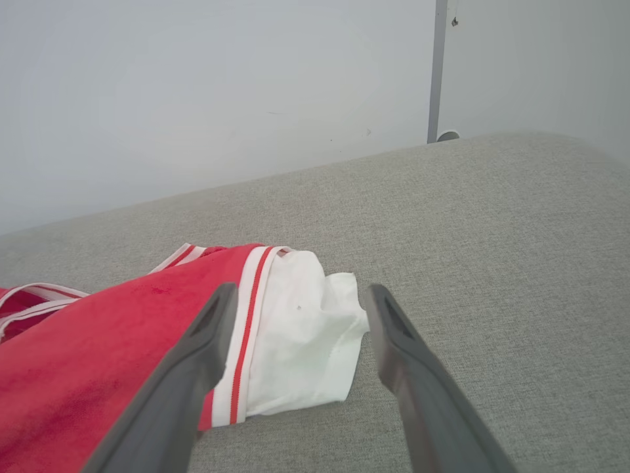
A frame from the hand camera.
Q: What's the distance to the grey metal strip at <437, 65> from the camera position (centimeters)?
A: 52.6 cm
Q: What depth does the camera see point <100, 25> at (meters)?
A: 0.410 m
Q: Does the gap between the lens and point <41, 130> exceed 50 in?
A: no
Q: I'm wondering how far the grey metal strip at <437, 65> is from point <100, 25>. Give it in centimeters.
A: 49.2 cm
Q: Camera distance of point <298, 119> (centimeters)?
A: 52.5 cm
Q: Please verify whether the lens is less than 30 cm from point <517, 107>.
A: no
